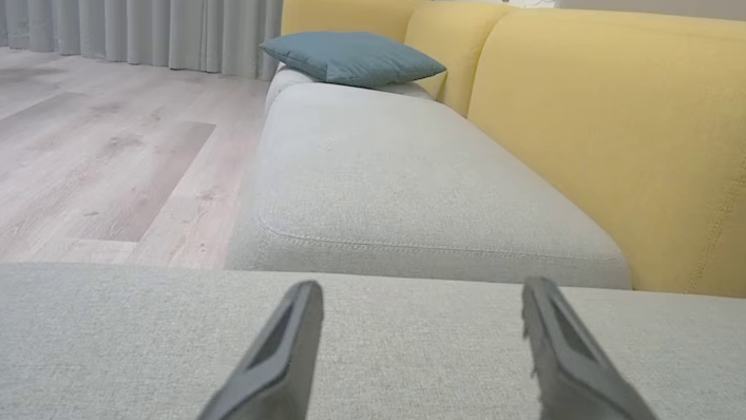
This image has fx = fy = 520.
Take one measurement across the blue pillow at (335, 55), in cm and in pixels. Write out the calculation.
Actual size: about 64.7 cm
Opposite edges: (261, 47), (444, 69)
Size in pixels = sqrt((444 - 261)^2 + (69 - 47)^2) = 184 px
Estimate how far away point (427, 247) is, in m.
0.656
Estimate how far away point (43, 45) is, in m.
3.176
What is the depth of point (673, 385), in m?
0.372
